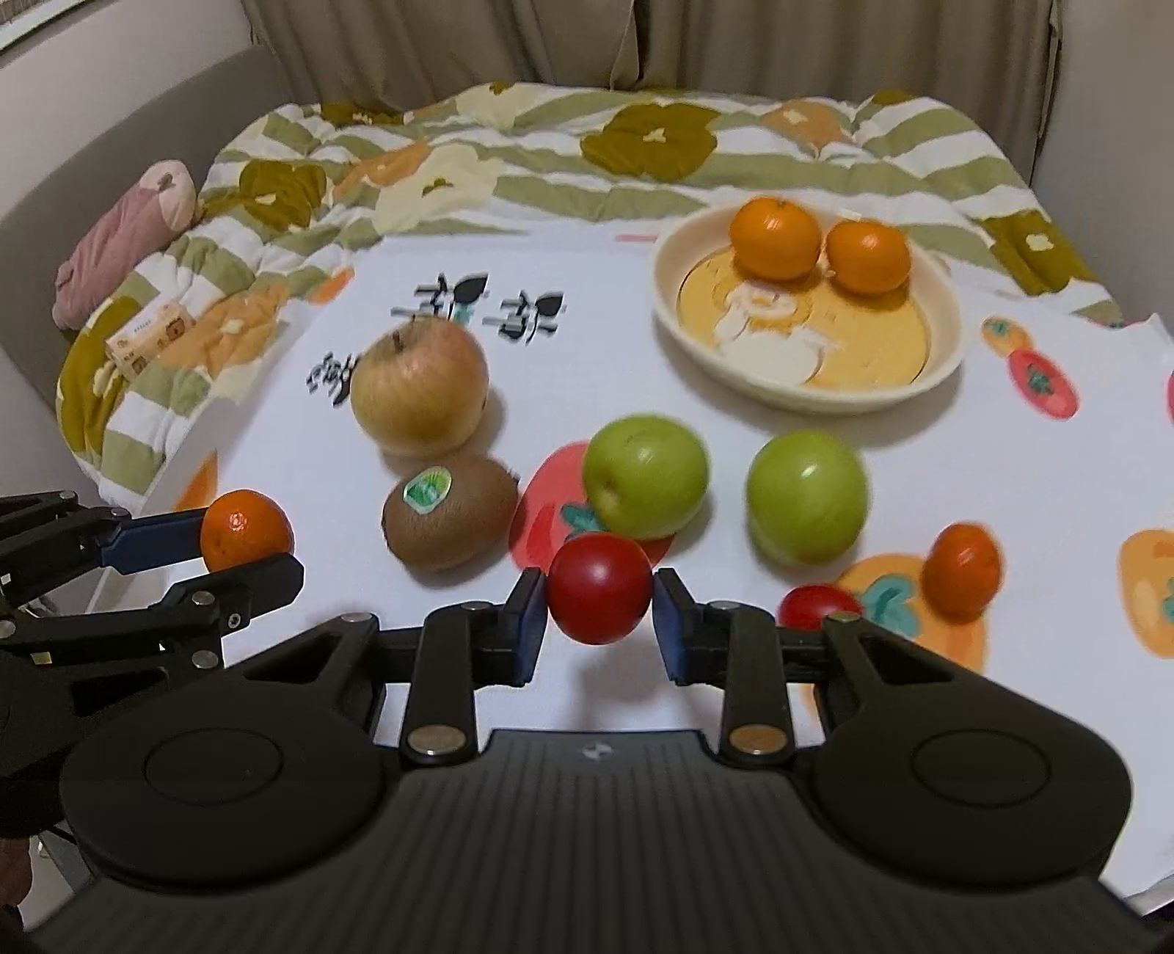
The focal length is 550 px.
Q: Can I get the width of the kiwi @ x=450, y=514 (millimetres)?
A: My estimate is 44 mm.
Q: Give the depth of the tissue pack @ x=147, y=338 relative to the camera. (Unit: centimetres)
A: Its depth is about 65 cm.
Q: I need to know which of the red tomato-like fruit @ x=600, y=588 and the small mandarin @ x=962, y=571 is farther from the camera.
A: That would be the small mandarin.
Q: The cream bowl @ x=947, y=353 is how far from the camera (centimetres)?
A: I'd say 25 cm.
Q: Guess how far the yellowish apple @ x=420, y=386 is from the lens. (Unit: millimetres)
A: It's 239 mm away.
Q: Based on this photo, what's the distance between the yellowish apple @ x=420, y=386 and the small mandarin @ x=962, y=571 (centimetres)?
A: My estimate is 25 cm.
